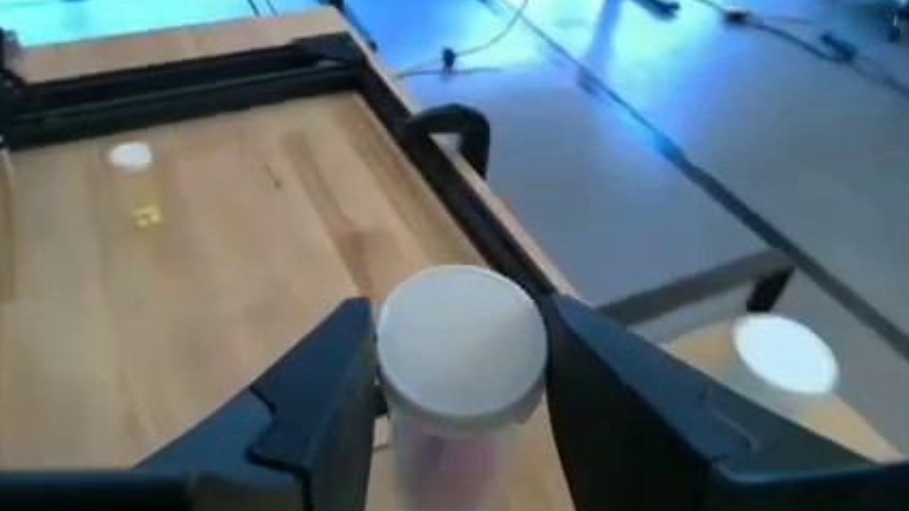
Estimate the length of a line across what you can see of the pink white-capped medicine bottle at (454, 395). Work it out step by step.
Physical size: about 2.2 cm
Opposite edges: (389, 406), (545, 381)
Apparent size = sqrt((545 - 389)^2 + (406 - 381)^2) = 158 px
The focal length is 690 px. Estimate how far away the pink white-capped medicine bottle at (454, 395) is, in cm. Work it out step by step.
Distance = focal length * physical size / apparent size = 690 * 2.2 / 158 = 9.6 cm
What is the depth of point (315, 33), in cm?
74.6
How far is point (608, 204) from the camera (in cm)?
193.1
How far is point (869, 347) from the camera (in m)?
1.592
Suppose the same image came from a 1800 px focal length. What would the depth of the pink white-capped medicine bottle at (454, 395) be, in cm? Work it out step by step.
Distance = focal length * physical size / apparent size = 1800 * 2.2 / 158 = 25.1 cm
